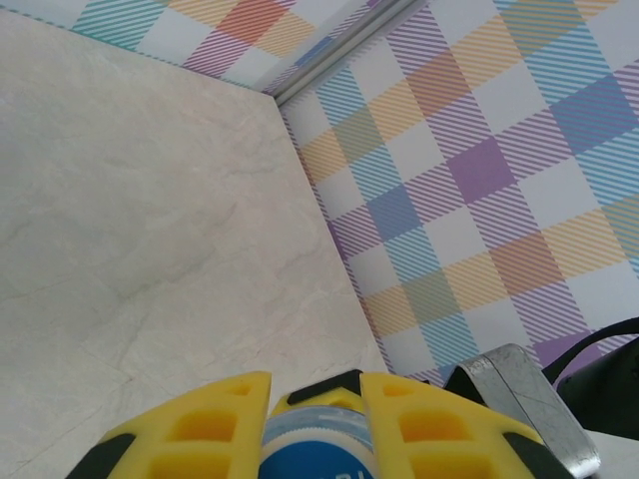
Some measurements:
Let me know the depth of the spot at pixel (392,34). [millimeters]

728 mm.

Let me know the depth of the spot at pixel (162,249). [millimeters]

460 mm.

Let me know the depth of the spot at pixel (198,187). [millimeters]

548 mm.

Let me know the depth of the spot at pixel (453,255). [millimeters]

715 mm.

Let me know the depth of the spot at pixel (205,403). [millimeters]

72 mm.

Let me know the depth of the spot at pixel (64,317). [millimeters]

350 mm.

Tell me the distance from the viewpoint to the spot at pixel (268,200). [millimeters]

667 mm.

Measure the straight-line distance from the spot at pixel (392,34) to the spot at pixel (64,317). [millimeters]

700 mm.

